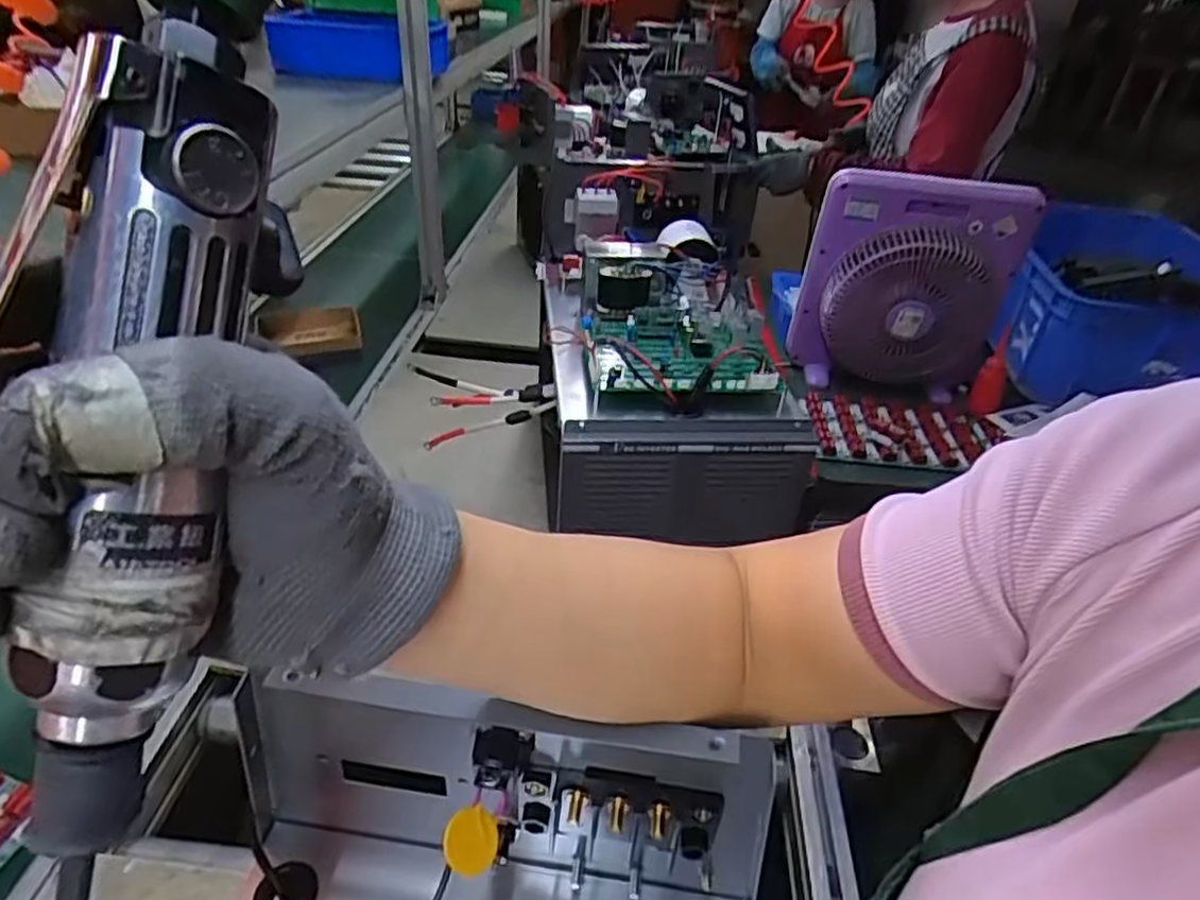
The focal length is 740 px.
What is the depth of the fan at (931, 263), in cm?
121.5
